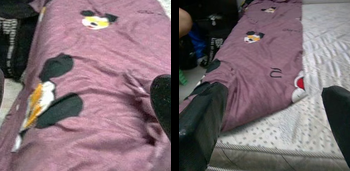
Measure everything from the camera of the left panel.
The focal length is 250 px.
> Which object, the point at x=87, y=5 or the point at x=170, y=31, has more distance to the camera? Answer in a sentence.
Between the point at x=87, y=5 and the point at x=170, y=31, the more distant from the lens is the point at x=87, y=5.
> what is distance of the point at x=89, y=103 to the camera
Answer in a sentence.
The range from the camera to the point at x=89, y=103 is 468 millimetres.
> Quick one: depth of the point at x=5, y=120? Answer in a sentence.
Seen from the camera, the point at x=5, y=120 lies at a depth of 944 millimetres.
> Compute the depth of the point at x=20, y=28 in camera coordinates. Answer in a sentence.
The distance between the lens and the point at x=20, y=28 is 1083 millimetres.
